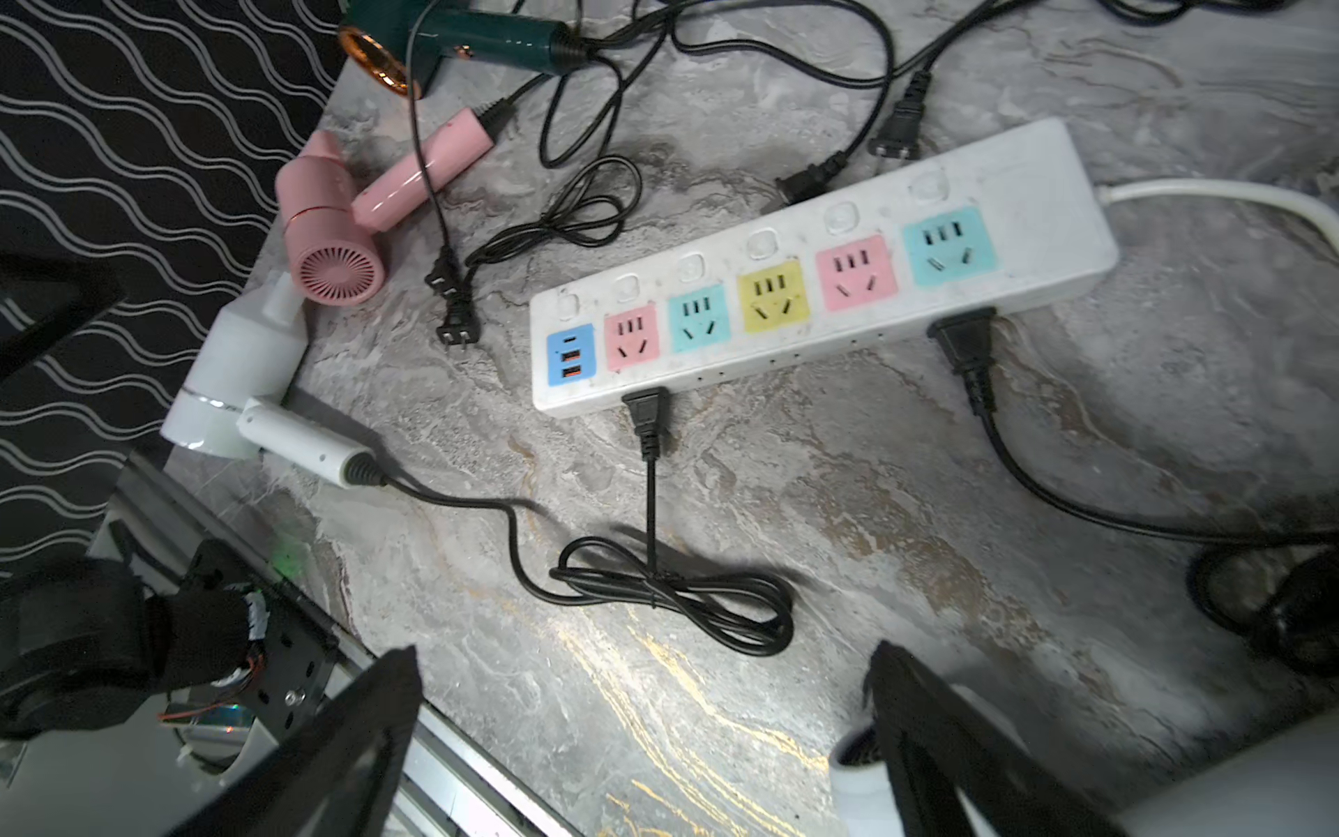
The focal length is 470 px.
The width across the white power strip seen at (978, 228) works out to 0.08 m.
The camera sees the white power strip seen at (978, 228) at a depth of 0.23 m.
